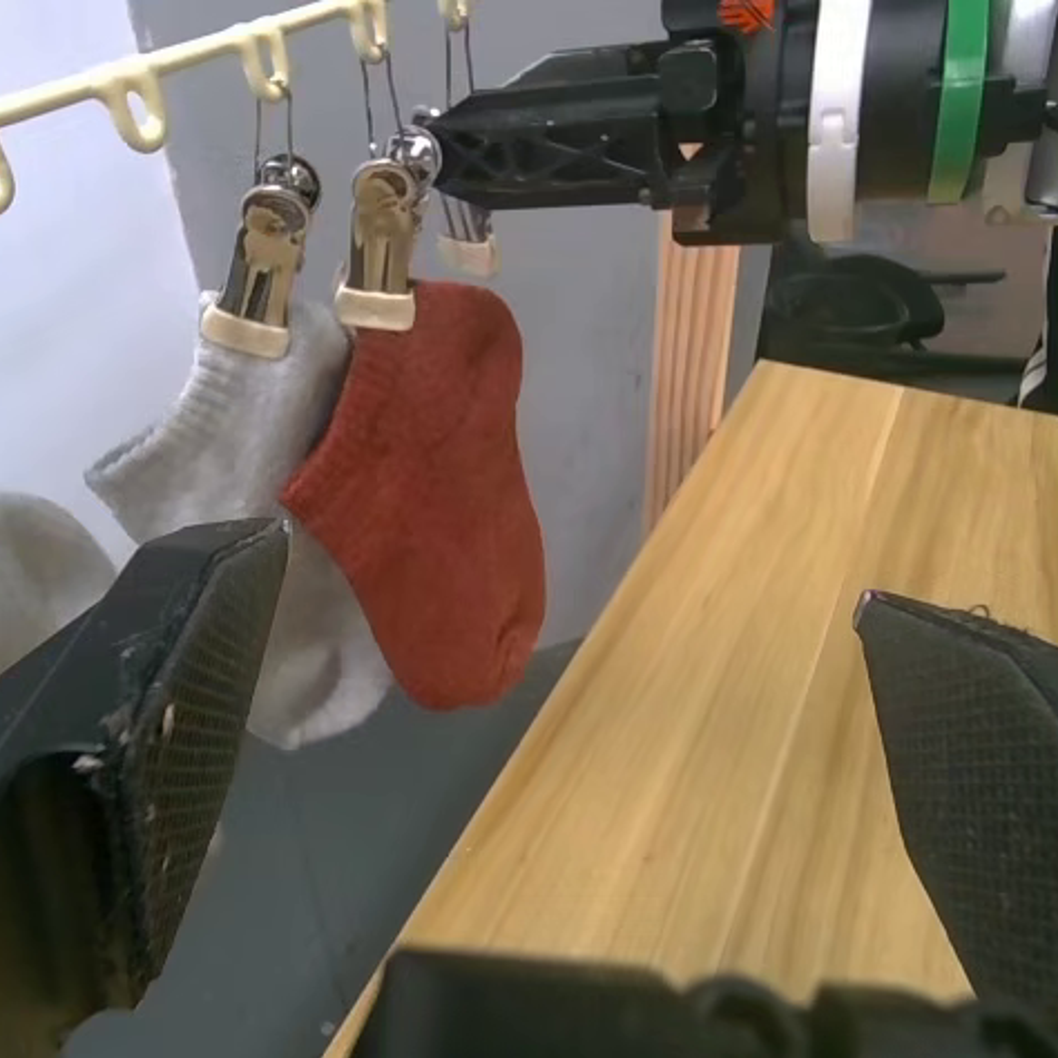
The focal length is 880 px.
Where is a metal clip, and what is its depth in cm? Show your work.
Pixel: (389, 188)
Edges: (353, 222), (417, 232)
Size in the image = sqrt((417 - 353)^2 + (232 - 222)^2) = 65 px
True size ≈ 1.5 cm
Depth = focal length * true size / size in the image = 880 * 1.5 / 65 = 20.3 cm
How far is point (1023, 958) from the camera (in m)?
0.07
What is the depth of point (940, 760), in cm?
8.7
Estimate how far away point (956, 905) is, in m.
0.08
